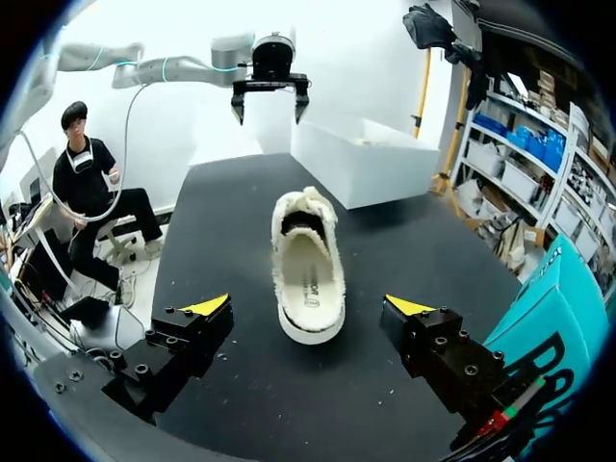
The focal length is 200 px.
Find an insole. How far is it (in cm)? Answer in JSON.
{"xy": [313, 307], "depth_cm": 19.8}
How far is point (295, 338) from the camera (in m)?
0.20
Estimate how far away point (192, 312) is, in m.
0.08
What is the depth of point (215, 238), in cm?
33.4
